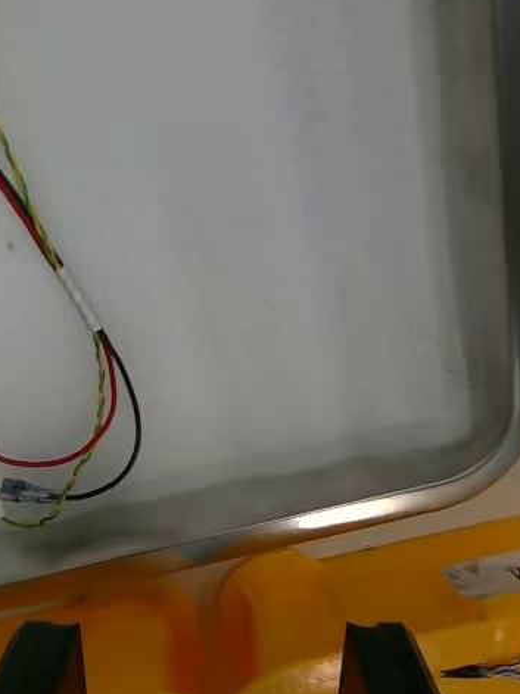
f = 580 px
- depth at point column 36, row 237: 18.9 cm
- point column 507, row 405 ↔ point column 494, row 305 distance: 3.6 cm
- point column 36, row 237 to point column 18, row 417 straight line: 6.5 cm
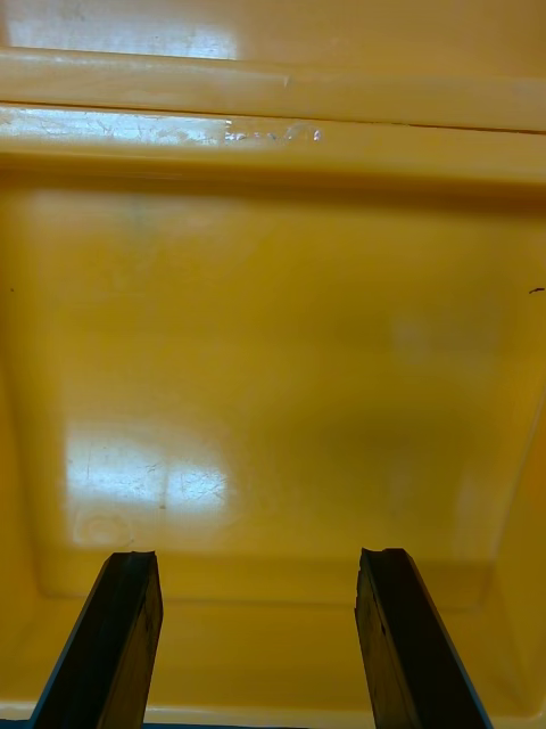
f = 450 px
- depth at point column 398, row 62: 19.4 cm
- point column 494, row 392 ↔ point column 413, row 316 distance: 6.6 cm
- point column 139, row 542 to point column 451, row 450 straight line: 20.0 cm
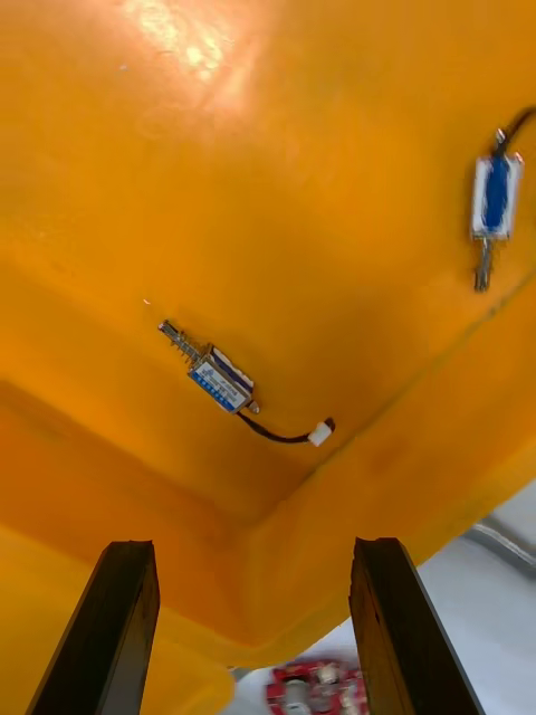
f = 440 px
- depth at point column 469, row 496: 16.0 cm
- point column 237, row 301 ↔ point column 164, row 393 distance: 5.9 cm
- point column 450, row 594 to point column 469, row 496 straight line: 16.1 cm
